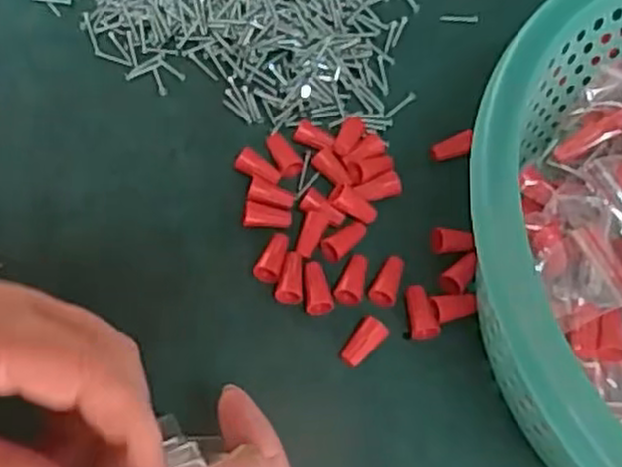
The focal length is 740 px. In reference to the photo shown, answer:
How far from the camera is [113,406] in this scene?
0.216 meters

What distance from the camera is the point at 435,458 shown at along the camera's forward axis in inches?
12.59

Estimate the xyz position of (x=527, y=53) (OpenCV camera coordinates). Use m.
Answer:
(0.081, -0.069, 0.290)

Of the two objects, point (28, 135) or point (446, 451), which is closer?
point (446, 451)

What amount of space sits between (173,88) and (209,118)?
2.7 centimetres

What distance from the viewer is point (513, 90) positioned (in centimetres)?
28.4

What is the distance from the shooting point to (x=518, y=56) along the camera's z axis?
11.35 inches

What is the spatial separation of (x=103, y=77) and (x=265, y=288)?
0.477 ft

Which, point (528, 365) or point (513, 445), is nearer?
point (528, 365)

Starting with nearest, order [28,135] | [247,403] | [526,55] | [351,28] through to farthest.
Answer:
1. [247,403]
2. [526,55]
3. [28,135]
4. [351,28]

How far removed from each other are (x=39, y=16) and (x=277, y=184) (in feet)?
0.548

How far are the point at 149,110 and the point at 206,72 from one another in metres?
0.038

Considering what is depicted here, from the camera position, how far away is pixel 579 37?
1.044 feet

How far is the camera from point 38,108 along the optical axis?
0.368 meters

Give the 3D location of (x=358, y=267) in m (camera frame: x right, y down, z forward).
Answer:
(0.021, 0.015, 0.344)

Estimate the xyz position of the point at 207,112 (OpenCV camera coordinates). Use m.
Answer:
(-0.054, -0.063, 0.377)

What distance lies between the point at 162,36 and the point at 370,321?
0.617 feet

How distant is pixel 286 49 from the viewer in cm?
39.3

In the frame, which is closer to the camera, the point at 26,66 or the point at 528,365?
the point at 528,365

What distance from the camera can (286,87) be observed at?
1.260ft

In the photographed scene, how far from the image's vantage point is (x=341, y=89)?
1.280 feet

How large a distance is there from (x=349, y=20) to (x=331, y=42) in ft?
0.082

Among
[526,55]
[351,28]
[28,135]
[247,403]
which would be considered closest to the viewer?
[247,403]
